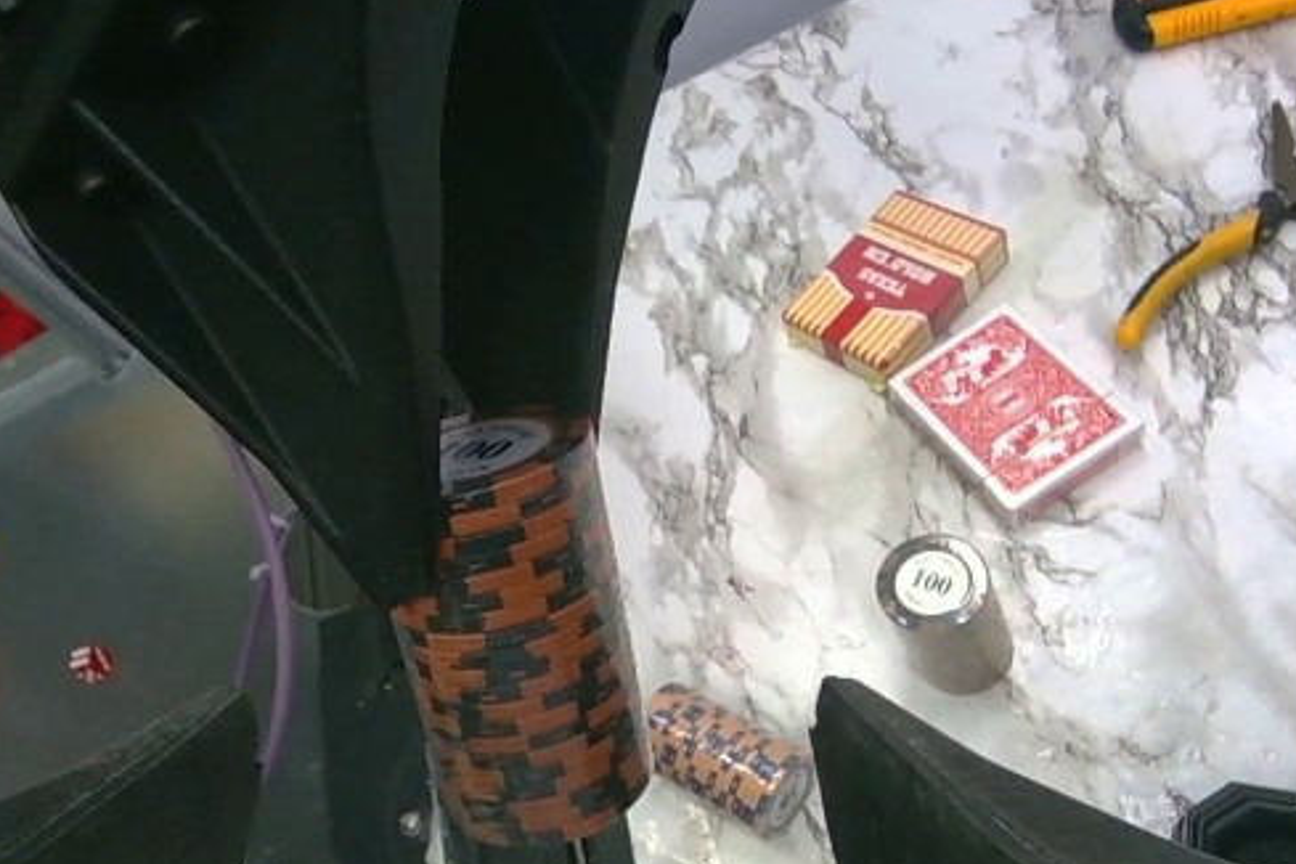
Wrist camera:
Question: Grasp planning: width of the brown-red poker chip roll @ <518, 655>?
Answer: 3.6 cm

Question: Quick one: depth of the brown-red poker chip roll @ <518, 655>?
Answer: 16.2 cm

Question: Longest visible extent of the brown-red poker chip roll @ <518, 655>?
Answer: 7.2 cm

